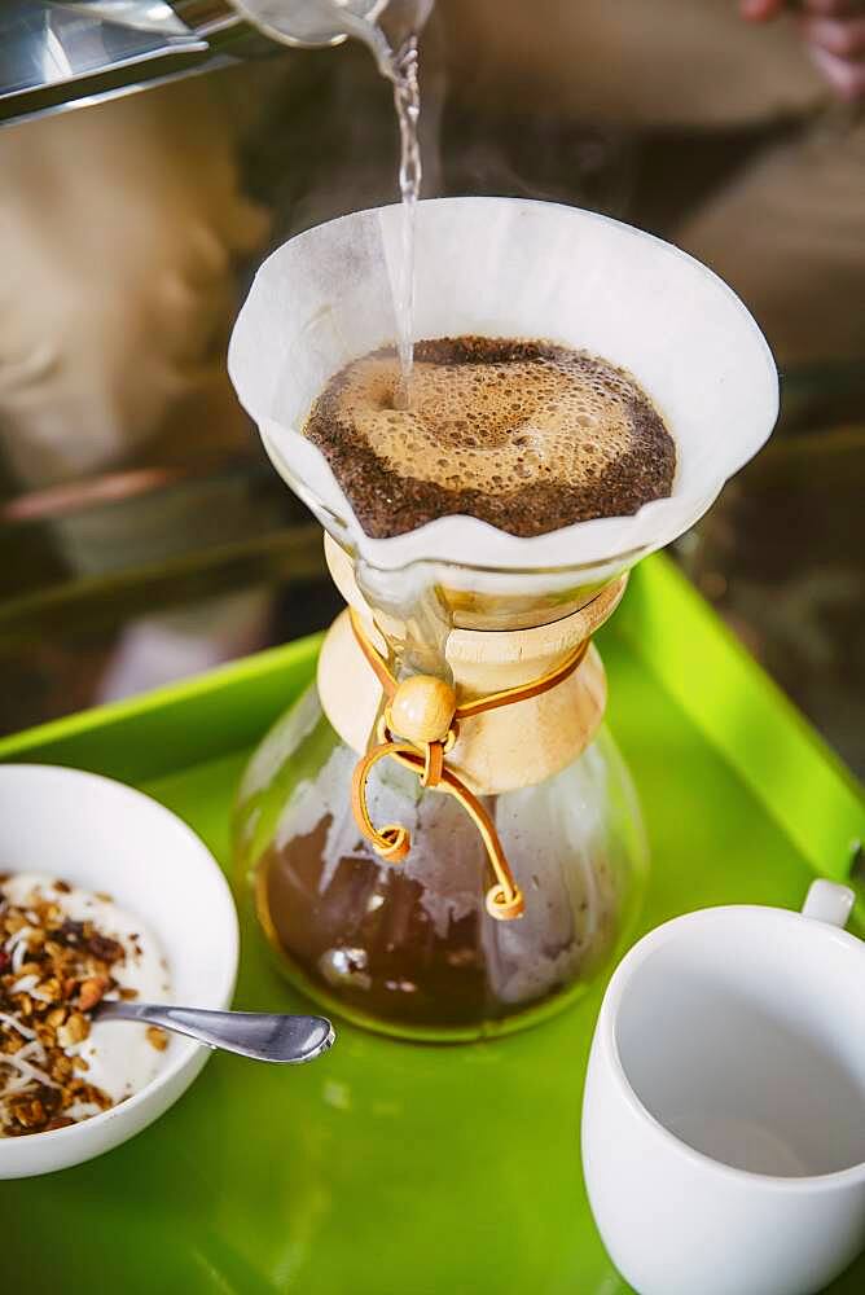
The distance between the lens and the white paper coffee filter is 634 mm.
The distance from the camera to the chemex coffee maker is 587 mm.
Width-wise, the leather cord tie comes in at 70 mm.
